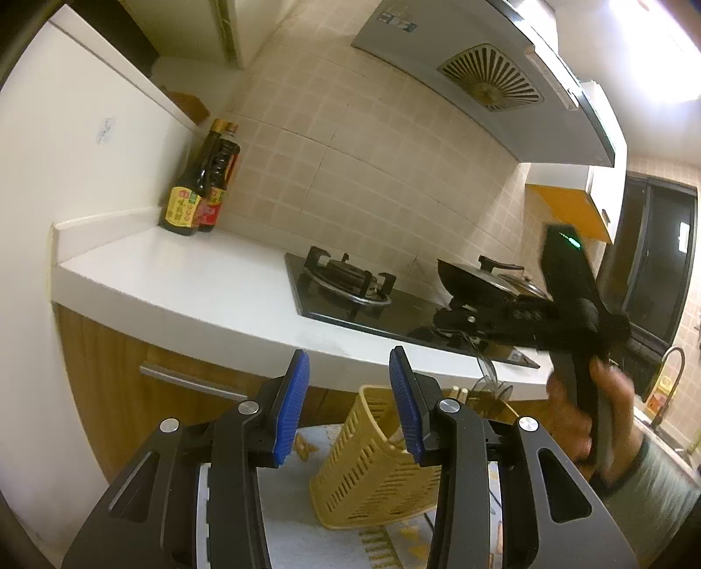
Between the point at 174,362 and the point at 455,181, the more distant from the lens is the point at 455,181.
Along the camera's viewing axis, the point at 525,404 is twenty-one inches out.
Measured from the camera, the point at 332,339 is thirteen inches away.
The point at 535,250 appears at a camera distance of forty-six inches.
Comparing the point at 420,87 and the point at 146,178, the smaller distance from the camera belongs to the point at 146,178.
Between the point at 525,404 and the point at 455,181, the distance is thirty-two inches.
